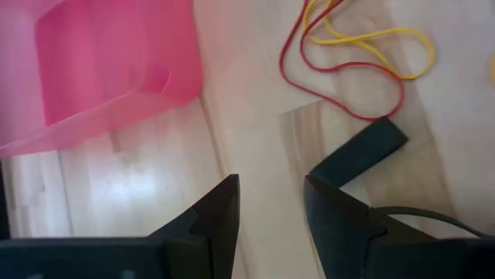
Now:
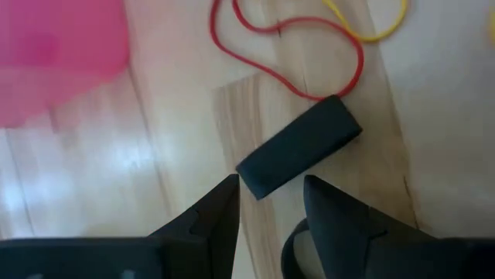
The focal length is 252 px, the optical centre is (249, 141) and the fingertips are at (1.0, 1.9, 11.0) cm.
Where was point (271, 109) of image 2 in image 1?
[331, 128]
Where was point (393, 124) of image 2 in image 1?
[428, 136]
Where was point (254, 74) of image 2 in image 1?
[317, 102]
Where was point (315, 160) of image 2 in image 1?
[372, 163]
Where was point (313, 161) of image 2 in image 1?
[371, 164]
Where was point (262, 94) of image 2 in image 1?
[323, 117]
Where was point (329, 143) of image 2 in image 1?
[387, 150]
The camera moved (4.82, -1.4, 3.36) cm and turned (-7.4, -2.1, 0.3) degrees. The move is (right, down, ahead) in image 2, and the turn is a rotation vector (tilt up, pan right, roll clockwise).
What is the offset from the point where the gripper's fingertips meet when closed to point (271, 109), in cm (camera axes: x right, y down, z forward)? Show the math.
Same point in image 1: (331, 128)
Lens distortion: small
Without the rotation = (331, 128) rotated by (7.4, 2.1, -0.3) degrees = (343, 94)
Disparity in x = 343 − 271 = 72 px
Pixels from centre = 343 − 249 = 94 px
Depth = (focal length × move right − pixels from centre × move ahead) / disparity = (252 × 4.82 − 94 × 3.36) / 72 = (1214.64 − 315.84) / 72 = 898.8 / 72 = 12.5 cm
Right of the camera = (x − centre x) × depth / focal length = (271 − 249) × 12.5 / 252 = 1.1 cm
Down from the camera = (y − centre y) × depth / focal length = (109 − 141) × 12.5 / 252 = -1.6 cm
From the fingertips = (right, down, depth) − fingertips = (1.1, -1.6, 12.5) − (1.0, 1.9, 11.0) = (0.1, -3.5, 1.5) cm
Would the fingertips close on that exact spot? no
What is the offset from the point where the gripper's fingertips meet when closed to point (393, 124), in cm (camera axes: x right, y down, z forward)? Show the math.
Same point in image 1: (428, 136)
Lens distortion: small
Without the rotation = (428, 136) rotated by (7.4, 2.1, -0.3) degrees = (444, 102)
Disparity in x = 444 − 393 = 51 px
Pixels from centre = 444 − 249 = 195 px
Depth = (focal length × move right − pixels from centre × move ahead) / disparity = (252 × 4.82 − 195 × 3.36) / 51 = (1214.64 − 655.2) / 51 = 559.44 / 51 = 11.0 cm
Right of the camera = (x − centre x) × depth / focal length = (393 − 249) × 11.0 / 252 = 6.3 cm
Down from the camera = (y − centre y) × depth / focal length = (124 − 141) × 11.0 / 252 = -0.7 cm
From the fingertips = (right, down, depth) − fingertips = (6.3, -0.7, 11.0) − (1.0, 1.9, 11.0) = (5.3, -2.6, 0.0) cm
Would the fingertips close on that exact spot? no
